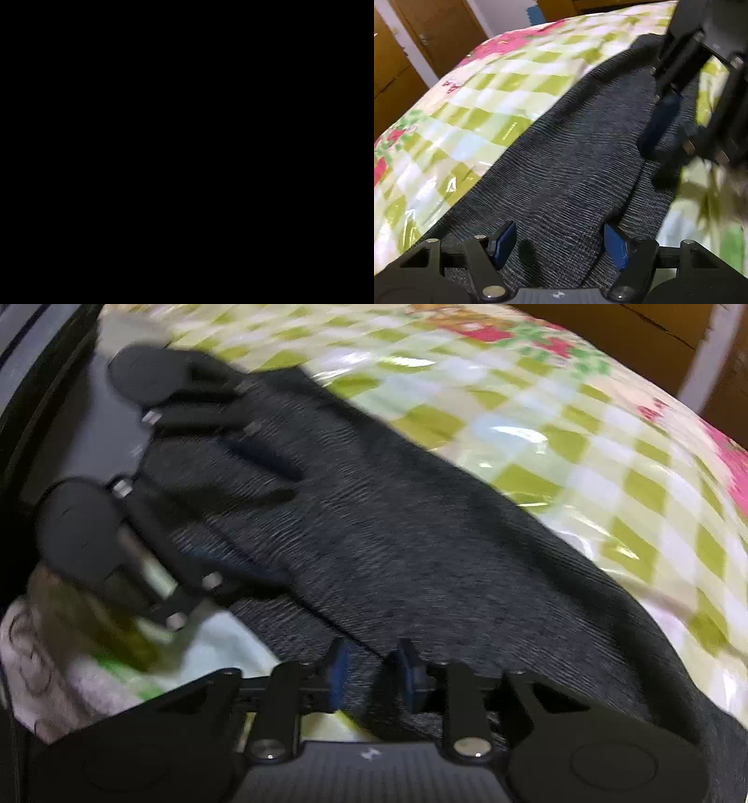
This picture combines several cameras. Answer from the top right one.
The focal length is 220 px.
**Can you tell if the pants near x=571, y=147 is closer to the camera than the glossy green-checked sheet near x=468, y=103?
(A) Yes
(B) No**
(A) Yes

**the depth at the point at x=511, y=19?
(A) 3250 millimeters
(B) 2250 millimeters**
(B) 2250 millimeters

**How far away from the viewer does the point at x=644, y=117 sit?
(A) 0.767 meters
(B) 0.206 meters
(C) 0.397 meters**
(B) 0.206 meters

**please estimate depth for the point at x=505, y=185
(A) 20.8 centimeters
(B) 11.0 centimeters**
(A) 20.8 centimeters

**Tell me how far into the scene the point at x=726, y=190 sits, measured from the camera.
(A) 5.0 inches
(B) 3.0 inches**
(A) 5.0 inches

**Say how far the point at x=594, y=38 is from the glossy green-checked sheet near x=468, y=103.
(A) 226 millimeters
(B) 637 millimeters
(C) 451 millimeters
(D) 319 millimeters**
(D) 319 millimeters

